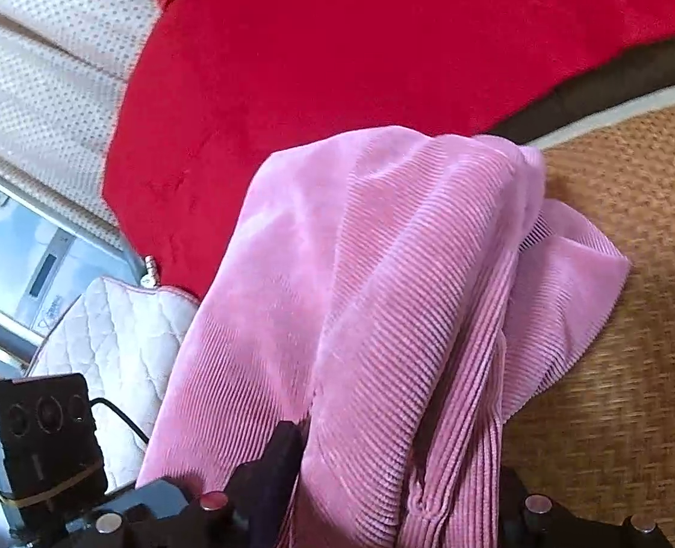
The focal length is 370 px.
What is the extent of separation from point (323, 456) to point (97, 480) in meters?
0.18

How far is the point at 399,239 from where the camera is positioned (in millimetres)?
111

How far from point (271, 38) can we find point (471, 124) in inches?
10.66

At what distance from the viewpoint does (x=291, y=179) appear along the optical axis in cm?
19.1

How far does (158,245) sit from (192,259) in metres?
0.18

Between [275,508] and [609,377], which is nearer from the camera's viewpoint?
[275,508]

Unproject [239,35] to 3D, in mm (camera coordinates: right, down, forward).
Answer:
(-136, -326, 415)

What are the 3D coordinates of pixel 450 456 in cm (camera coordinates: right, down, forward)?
(2.8, 4.6, 8.3)

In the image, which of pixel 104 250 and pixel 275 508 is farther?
pixel 104 250

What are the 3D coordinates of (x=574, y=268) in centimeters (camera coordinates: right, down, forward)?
(9.6, -0.5, 12.9)

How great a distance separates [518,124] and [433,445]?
28.8 centimetres

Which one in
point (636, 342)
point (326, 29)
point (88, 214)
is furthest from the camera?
point (88, 214)

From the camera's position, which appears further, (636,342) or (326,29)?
(326,29)

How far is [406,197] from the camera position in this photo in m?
0.13

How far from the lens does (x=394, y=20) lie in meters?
0.29

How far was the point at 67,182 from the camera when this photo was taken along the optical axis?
43.41 inches

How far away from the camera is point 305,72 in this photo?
1.258ft

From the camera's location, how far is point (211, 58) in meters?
0.46

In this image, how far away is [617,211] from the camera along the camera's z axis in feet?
0.51

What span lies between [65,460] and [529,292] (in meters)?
0.26

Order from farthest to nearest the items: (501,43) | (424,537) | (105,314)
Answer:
(105,314), (501,43), (424,537)

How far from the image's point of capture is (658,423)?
0.288 feet

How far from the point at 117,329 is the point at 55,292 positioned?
60.2 cm
